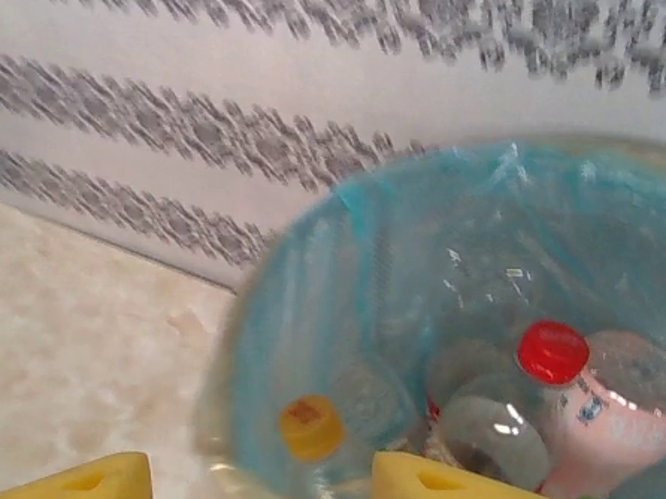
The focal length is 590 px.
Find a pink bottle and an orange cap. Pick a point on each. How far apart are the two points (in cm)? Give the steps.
Pink bottle: at (627, 408), depth ≈ 29.0 cm
Orange cap: at (309, 423), depth ≈ 29.3 cm
Gap in the image plane ≈ 15.9 cm
Depth gap = 29.3 − 29.0 = 0.3 cm
Total distance = √(gap in the image plane² + depth gap²) = √(15.9² + 0.3²) = 15.9 cm
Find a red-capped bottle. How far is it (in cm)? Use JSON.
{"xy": [495, 431], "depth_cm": 32.5}
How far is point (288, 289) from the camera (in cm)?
28.9
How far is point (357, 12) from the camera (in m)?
0.346
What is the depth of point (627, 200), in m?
0.288
